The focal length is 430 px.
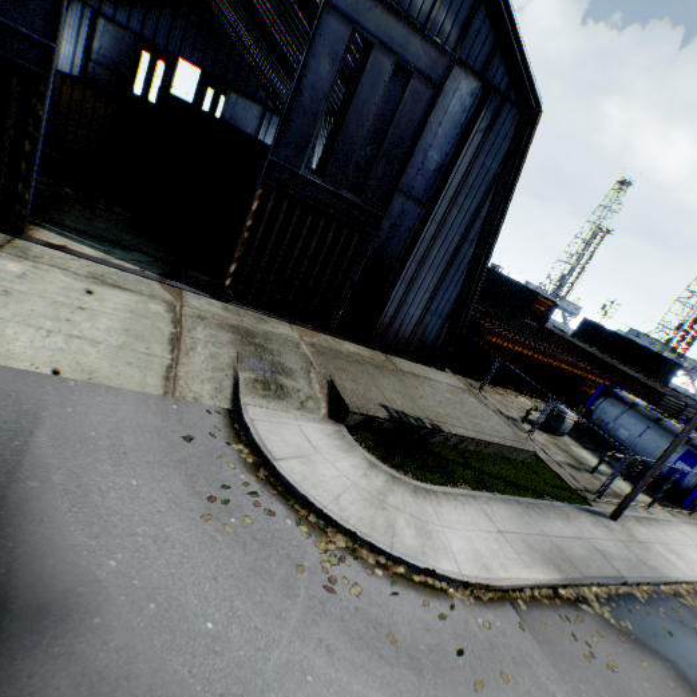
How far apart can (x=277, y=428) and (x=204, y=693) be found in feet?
19.5

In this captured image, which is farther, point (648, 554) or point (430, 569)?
point (648, 554)

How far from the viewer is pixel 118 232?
17815 mm

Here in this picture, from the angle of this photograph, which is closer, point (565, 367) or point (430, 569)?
point (430, 569)

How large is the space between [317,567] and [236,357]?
6.58 m

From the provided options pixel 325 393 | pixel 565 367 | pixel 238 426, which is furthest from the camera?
pixel 565 367

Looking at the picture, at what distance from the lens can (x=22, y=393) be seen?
814 cm

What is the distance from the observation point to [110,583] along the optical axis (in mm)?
5569

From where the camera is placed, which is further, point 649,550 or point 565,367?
point 565,367

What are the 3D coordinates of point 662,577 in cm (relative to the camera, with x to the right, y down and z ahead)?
(931, 679, 1194)

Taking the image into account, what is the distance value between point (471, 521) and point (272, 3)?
37430 mm

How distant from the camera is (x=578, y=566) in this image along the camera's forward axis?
1049 centimetres

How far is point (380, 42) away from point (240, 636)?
51.9 feet

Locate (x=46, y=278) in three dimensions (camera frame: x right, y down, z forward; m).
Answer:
(-7.65, -1.71, 11.27)

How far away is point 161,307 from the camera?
12812 mm

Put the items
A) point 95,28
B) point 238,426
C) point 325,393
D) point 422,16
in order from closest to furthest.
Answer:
point 238,426 → point 325,393 → point 422,16 → point 95,28

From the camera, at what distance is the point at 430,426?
1342 centimetres

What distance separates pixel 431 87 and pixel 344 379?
1024cm

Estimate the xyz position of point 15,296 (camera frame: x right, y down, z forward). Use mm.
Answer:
(-7468, -1126, 9981)

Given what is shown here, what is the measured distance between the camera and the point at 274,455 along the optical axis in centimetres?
936

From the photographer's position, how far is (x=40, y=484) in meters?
6.52

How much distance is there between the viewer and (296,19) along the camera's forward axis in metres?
30.8

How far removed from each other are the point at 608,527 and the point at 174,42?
60236 mm
